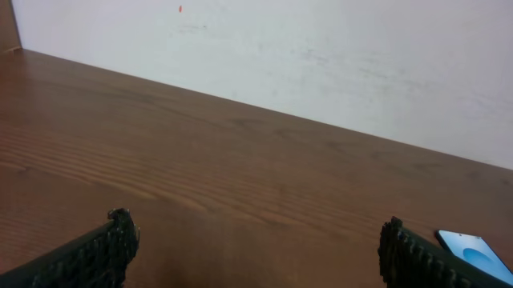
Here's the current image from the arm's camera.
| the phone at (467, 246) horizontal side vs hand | right |
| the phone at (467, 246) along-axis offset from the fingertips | 190 millimeters |
